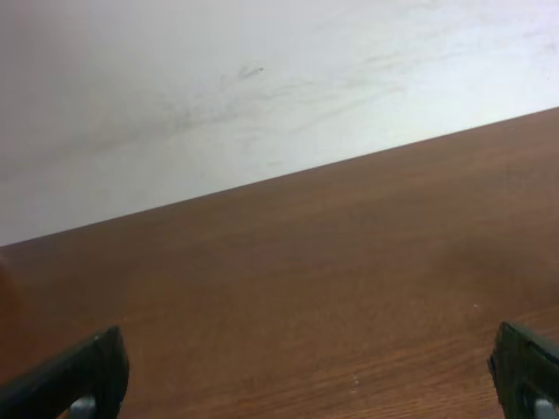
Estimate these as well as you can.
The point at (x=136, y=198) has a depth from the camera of 26.3in.
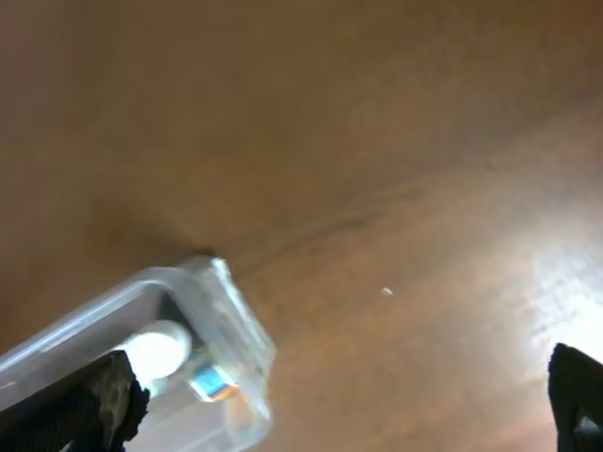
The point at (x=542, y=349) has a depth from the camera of 13.2in.
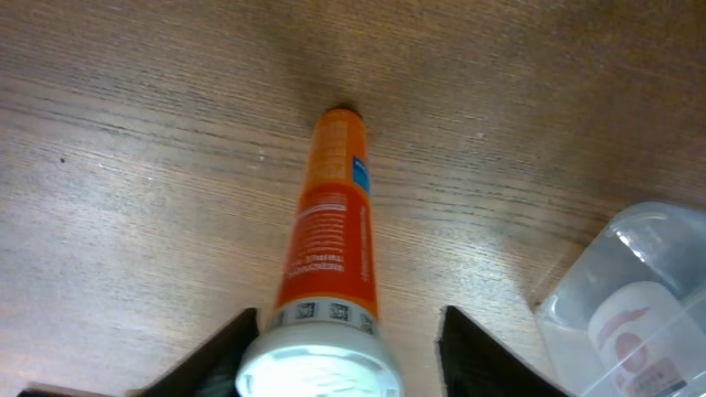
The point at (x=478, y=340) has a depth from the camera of 2.9in.
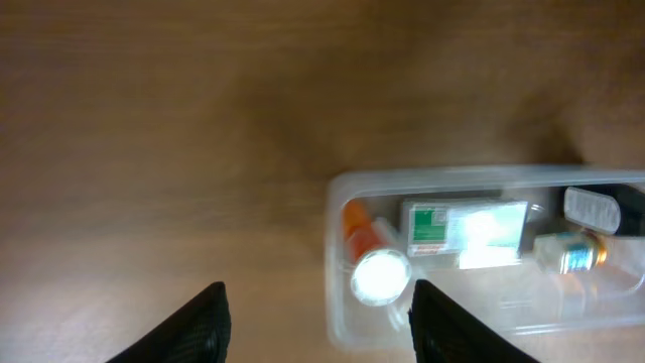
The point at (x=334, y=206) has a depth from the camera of 13.3in.
